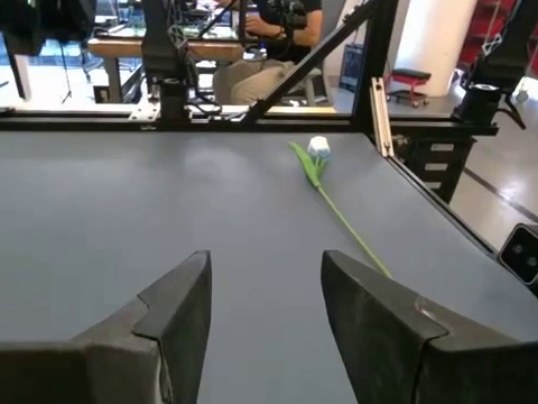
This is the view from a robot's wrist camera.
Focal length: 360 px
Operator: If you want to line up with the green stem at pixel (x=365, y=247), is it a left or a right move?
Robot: right
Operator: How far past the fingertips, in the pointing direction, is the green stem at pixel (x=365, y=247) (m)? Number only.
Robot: 0.257
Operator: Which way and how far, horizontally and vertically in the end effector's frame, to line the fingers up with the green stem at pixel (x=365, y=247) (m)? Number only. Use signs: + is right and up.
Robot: (0.132, -0.121)
